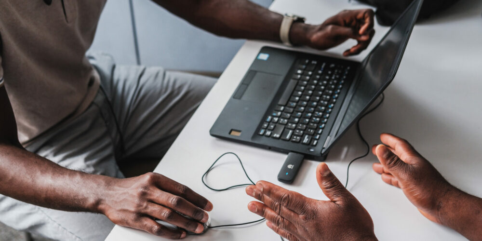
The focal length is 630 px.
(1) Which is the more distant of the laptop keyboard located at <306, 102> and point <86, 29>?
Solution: point <86, 29>
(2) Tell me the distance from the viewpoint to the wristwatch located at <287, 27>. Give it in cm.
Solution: 143.4 cm
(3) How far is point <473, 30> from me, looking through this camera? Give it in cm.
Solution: 144.4 cm
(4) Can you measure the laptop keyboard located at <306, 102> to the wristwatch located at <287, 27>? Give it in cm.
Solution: 25.8 cm
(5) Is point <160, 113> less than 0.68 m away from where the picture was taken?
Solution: nope
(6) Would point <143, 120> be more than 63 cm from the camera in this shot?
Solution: yep
